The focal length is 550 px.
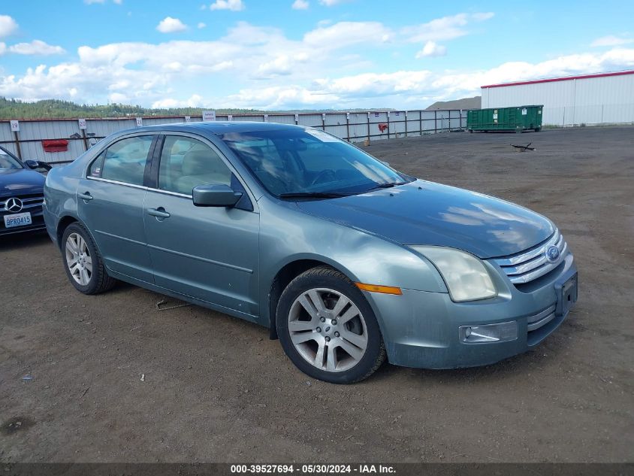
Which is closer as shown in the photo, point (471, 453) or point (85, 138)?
point (471, 453)

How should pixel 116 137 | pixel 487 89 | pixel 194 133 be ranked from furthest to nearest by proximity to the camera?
pixel 487 89
pixel 116 137
pixel 194 133

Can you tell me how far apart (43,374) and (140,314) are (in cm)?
117

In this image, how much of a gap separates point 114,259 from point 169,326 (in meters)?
0.90

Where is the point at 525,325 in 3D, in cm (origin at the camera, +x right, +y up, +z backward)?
(121, -51, -317)

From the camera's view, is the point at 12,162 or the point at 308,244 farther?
the point at 12,162

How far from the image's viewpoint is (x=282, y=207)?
3.65m

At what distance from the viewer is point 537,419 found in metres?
2.98

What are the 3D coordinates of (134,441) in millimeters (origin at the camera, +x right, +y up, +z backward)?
(-981, -1092, -2941)

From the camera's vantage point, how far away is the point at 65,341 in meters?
4.33

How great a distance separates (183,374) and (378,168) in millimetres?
2343

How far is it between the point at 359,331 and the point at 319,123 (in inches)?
1331

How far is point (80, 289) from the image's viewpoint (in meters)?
5.48

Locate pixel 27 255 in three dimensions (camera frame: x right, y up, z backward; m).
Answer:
(-3.90, -0.23, -7.35)

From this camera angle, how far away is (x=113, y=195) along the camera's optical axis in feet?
15.8

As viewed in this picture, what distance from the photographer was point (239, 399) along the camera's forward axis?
11.0 feet

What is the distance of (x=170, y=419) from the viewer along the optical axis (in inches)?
124

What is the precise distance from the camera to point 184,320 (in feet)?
15.4

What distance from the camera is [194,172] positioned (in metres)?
4.25

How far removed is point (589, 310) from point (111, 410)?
12.0ft

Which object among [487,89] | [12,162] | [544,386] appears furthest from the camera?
[487,89]

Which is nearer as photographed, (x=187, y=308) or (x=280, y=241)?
(x=280, y=241)

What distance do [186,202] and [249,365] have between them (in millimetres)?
1328
